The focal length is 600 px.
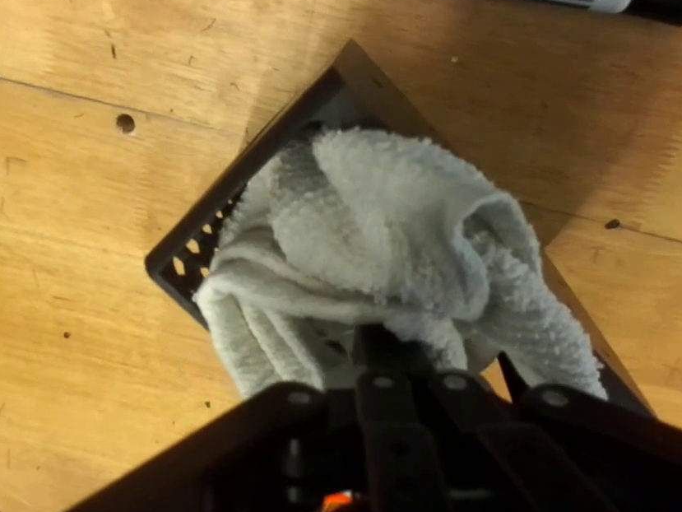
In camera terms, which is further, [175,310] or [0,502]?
[0,502]

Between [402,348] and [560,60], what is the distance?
0.582 ft

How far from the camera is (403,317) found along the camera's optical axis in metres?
0.154

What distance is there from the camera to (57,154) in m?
0.299

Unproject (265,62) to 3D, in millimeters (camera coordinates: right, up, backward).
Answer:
(-35, 88, -277)

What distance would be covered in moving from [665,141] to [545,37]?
0.071 meters

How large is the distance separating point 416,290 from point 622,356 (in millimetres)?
214

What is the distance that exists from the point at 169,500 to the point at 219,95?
0.746 ft

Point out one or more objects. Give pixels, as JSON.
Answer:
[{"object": "towel", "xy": [391, 221]}, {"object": "box", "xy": [192, 254]}]

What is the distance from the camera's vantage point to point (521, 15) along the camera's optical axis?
10.40 inches

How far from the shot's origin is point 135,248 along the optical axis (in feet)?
1.040

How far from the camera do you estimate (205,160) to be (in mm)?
296

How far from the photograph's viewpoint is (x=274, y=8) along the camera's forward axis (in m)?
0.268

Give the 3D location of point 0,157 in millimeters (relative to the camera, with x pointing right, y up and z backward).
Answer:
(-178, 52, -302)

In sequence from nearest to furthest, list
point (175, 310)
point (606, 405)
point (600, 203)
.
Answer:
point (606, 405), point (600, 203), point (175, 310)

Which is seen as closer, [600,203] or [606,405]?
[606,405]

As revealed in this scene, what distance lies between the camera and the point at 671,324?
314mm

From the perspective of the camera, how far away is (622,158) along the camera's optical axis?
0.285 m
